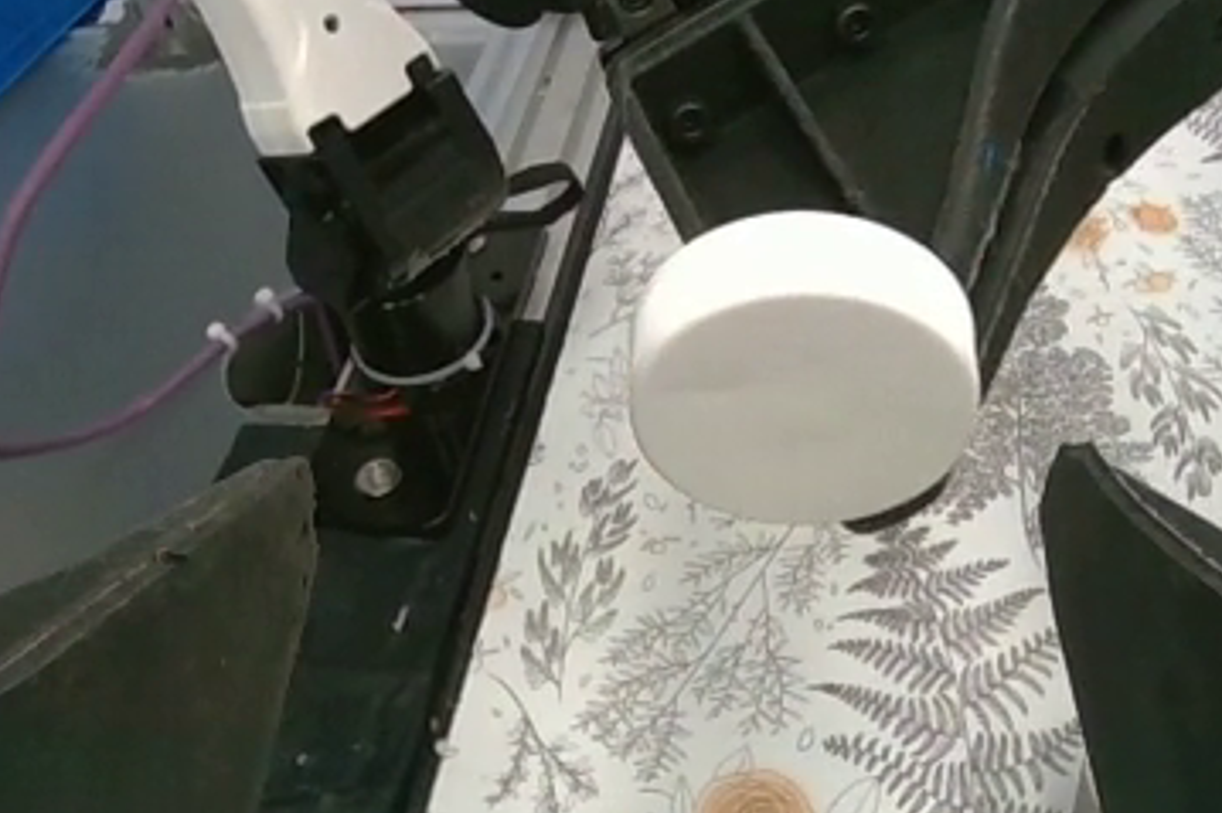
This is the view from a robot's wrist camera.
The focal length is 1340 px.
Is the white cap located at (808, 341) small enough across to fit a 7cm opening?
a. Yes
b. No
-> a. Yes
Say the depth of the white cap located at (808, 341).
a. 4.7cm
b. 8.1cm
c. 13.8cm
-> c. 13.8cm
